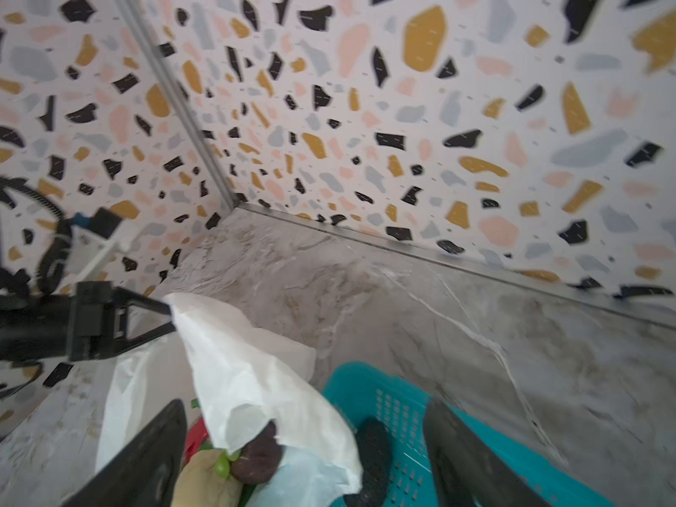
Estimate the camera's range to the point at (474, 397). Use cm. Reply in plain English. The point at (474, 397) lies at roughly 39.8 centimetres from the camera.
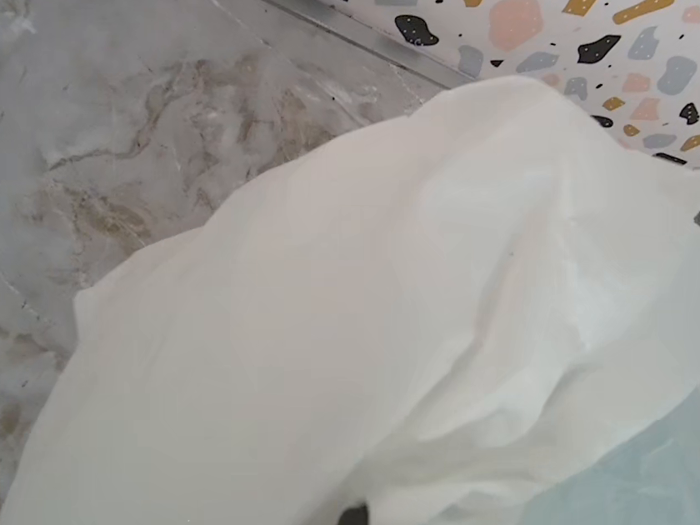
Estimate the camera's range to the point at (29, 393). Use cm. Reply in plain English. The point at (29, 393) lies at roughly 28.7 centimetres from the camera.
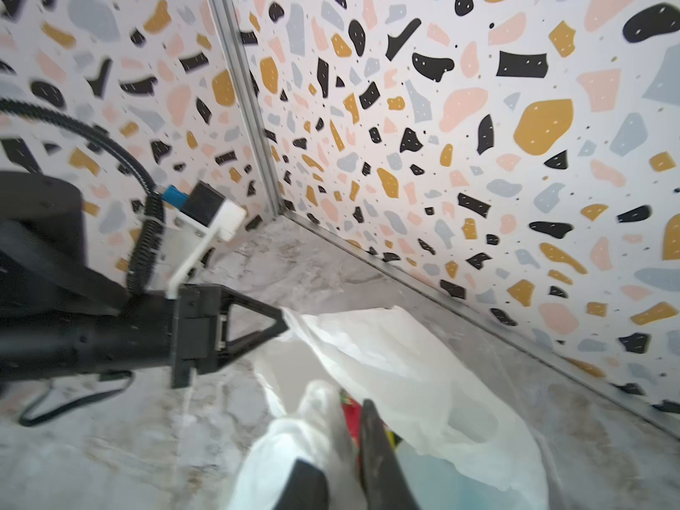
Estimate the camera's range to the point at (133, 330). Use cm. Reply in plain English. The point at (133, 330) lies at roughly 20.4 centimetres from the camera.
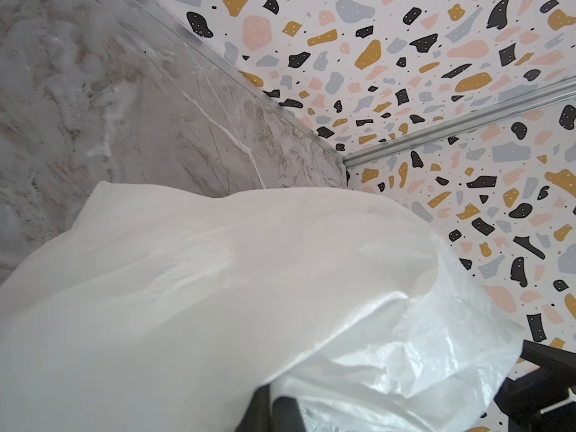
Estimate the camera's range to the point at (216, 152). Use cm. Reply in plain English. The point at (216, 152) lies at roughly 44.3 centimetres from the camera.
